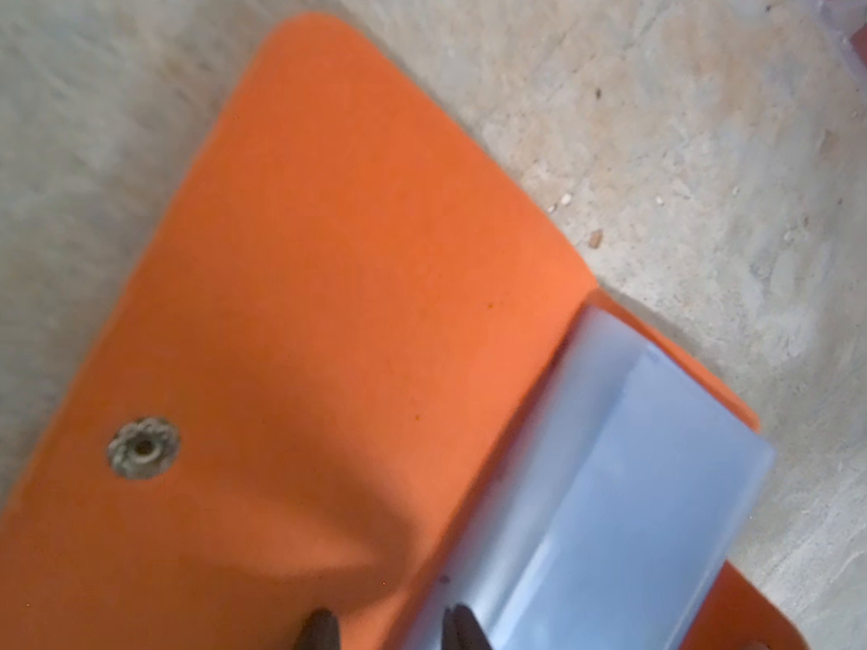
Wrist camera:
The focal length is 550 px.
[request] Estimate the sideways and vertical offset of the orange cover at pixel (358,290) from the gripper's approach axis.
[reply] left 0.1 in, up 2.2 in
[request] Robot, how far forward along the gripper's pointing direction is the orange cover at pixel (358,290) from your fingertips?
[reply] ~0.5 in
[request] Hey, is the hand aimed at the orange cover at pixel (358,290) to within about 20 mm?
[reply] no
